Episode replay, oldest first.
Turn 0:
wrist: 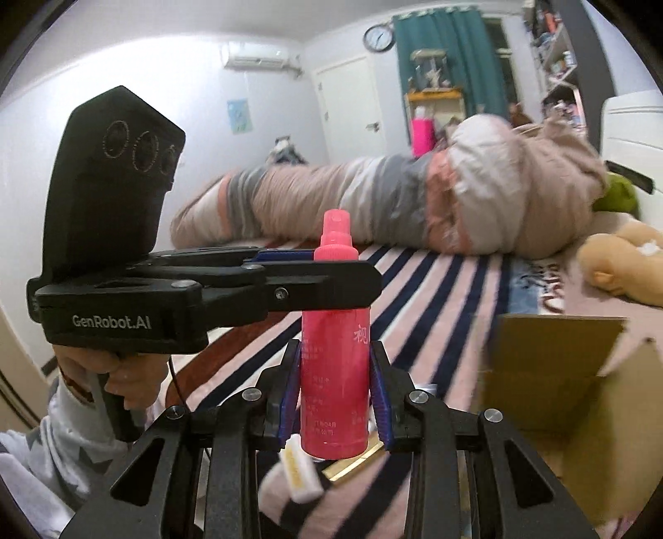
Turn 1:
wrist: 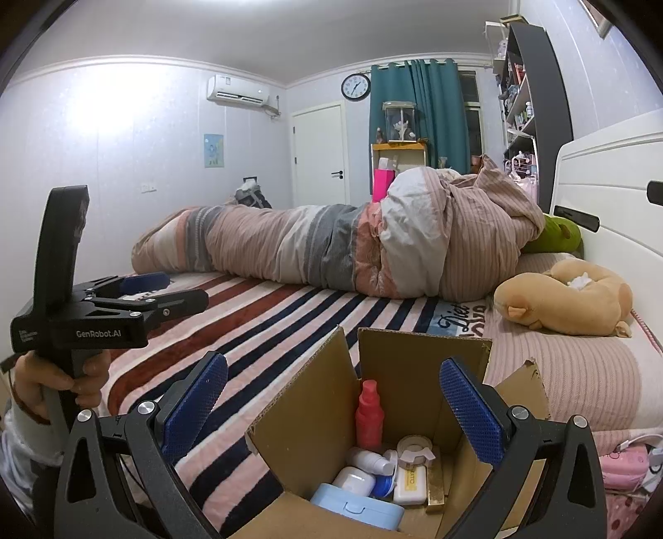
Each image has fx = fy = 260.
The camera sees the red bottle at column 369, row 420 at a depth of 9.6in.
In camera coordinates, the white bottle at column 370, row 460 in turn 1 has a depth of 8.9in.
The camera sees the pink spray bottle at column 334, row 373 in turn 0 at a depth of 3.9in.
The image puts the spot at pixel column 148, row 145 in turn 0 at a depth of 3.6in.
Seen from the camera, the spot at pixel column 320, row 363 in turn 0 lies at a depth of 4.0in.
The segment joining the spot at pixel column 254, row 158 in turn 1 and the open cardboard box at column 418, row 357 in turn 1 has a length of 132.2in.
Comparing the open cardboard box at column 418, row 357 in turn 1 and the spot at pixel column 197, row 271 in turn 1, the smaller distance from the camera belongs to the open cardboard box at column 418, row 357 in turn 1.
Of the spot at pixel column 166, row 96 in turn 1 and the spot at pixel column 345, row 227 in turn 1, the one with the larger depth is the spot at pixel column 166, row 96 in turn 1.
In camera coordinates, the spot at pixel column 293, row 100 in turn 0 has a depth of 105.5in.
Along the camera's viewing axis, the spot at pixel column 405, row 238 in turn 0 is 25.7in out.
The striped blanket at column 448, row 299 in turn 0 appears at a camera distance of 18.6in.
